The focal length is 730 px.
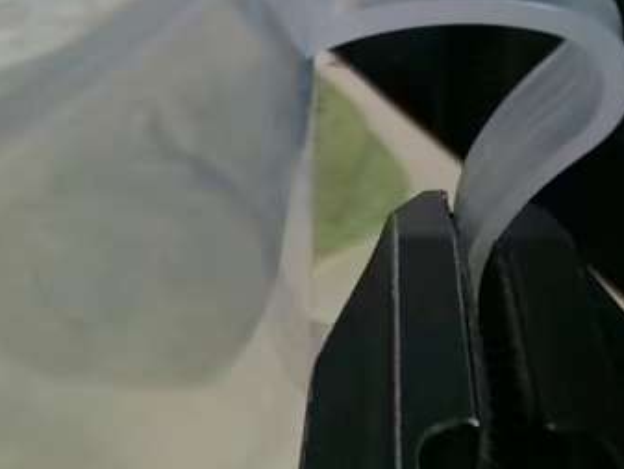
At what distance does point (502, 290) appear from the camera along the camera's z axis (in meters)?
0.070

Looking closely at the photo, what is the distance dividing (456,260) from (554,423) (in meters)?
0.018

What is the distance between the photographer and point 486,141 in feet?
0.269

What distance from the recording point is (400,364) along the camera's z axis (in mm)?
63

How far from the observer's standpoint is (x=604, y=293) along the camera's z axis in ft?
0.229

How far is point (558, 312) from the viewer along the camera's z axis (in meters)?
0.067

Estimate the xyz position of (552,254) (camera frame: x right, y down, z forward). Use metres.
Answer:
(0.024, 0.002, 0.071)

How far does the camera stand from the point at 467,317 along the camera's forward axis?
0.220ft

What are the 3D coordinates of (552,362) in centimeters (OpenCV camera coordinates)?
(2.1, 1.1, 6.3)

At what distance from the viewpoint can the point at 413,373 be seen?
0.062 metres

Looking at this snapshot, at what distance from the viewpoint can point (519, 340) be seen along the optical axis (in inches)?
2.59

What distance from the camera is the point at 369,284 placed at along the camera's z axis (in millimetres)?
74

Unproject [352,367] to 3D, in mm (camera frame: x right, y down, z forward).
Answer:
(4, 11, 65)
